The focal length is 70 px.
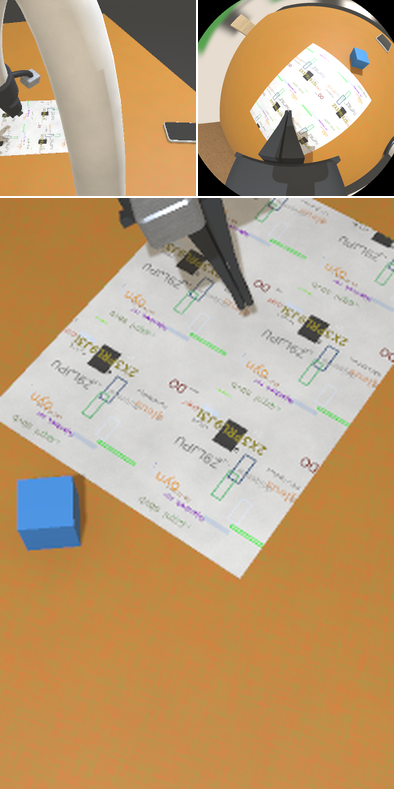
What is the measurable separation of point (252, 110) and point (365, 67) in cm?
35.5

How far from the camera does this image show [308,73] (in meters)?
0.149

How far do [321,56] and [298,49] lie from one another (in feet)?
0.220

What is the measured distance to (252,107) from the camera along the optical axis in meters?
0.206

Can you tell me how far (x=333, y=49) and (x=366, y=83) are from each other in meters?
0.116

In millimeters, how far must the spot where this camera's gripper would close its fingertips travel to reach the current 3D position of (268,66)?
157

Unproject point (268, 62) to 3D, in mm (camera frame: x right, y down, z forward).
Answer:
(-86, -114, 190)

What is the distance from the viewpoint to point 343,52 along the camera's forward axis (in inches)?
4.74

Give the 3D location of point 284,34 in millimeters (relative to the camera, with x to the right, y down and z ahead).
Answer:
(-42, -232, 180)

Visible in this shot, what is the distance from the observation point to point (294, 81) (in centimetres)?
15.9

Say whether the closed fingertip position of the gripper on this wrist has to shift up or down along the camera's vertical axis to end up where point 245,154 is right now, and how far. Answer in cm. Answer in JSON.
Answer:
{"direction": "down", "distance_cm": 31.3}

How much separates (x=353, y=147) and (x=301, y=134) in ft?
0.471

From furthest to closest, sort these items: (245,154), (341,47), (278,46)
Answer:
(245,154), (278,46), (341,47)

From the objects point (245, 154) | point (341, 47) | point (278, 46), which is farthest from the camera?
point (245, 154)

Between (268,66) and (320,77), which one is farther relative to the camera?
(268,66)

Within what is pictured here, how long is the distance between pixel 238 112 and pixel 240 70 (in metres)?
0.203

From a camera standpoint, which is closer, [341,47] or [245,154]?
[341,47]

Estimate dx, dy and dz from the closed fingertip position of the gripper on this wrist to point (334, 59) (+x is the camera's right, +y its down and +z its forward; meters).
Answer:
(0.104, -0.121, 0.007)

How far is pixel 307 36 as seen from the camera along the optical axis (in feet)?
0.501

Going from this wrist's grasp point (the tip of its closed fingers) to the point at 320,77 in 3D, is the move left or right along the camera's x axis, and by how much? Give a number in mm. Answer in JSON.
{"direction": "right", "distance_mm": 66}

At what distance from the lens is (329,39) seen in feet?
0.431

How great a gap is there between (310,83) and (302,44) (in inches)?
4.79

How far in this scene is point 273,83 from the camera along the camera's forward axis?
0.583 ft

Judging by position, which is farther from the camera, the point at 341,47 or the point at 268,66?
the point at 268,66

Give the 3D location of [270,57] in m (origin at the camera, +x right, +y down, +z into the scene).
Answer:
(-0.083, -0.131, 0.190)

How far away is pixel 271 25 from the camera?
0.723 feet

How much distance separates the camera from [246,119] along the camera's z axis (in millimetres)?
218
